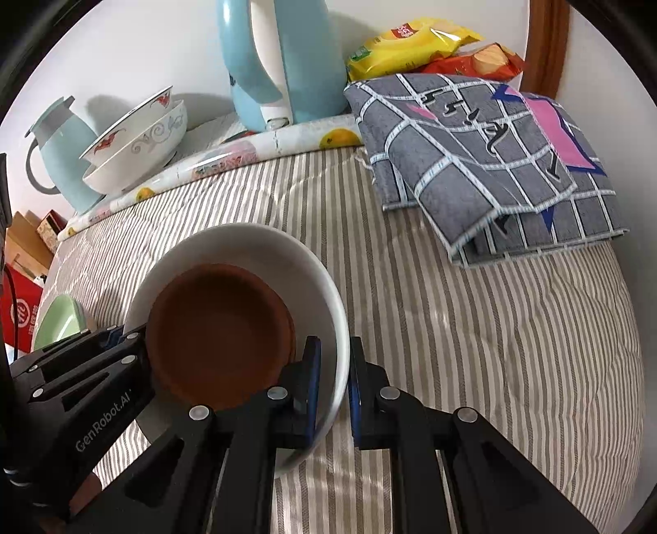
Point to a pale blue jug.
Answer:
(61, 156)

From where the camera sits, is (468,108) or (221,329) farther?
(468,108)

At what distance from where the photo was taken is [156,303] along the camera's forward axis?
106 millimetres

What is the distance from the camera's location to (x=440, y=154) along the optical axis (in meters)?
0.13

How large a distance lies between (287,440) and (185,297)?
0.09 m

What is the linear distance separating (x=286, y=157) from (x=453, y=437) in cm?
26.4

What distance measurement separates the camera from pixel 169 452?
1.90 inches

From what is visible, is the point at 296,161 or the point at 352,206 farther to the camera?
the point at 296,161

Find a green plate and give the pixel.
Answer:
(61, 321)

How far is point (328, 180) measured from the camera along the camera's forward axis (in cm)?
21.1

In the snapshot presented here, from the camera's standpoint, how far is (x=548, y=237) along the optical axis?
15.3 cm

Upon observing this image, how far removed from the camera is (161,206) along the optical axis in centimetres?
24.1

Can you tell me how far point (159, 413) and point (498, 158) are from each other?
28.3cm

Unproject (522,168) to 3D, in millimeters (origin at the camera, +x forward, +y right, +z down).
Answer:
(153, 158, -94)

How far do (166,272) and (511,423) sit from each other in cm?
22.4

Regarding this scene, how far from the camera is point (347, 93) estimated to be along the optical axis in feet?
0.58

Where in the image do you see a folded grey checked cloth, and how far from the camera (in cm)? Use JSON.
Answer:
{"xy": [484, 156], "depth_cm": 15.2}

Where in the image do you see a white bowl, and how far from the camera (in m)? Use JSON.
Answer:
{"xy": [254, 251], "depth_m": 0.126}

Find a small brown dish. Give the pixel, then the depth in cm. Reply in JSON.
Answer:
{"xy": [217, 329], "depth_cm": 11.8}

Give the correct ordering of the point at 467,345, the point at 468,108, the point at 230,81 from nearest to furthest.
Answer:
the point at 467,345 → the point at 468,108 → the point at 230,81

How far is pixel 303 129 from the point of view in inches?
8.36

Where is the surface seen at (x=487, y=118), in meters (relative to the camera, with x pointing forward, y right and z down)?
(0.157, 0.134, -0.141)

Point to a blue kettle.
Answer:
(283, 62)
